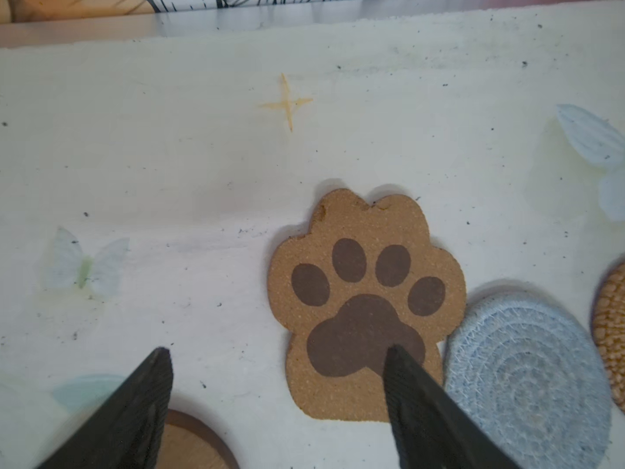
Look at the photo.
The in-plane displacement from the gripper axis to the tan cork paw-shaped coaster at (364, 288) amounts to 5.2 cm to the right and 3.4 cm down.
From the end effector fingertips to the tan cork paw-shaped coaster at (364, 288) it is 9.4 cm.
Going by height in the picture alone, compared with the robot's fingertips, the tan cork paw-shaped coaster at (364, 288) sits higher.
